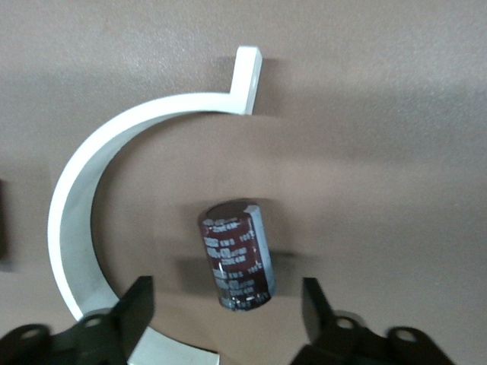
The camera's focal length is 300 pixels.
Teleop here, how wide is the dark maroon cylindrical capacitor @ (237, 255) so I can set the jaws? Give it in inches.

1.1 in

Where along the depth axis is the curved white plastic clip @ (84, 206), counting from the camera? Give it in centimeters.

15.4 cm

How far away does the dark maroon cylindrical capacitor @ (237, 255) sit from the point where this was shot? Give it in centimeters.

13.3 cm

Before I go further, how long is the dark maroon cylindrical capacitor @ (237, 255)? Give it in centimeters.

5.2 cm

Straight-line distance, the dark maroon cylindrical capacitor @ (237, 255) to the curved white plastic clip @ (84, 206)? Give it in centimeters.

8.6 cm

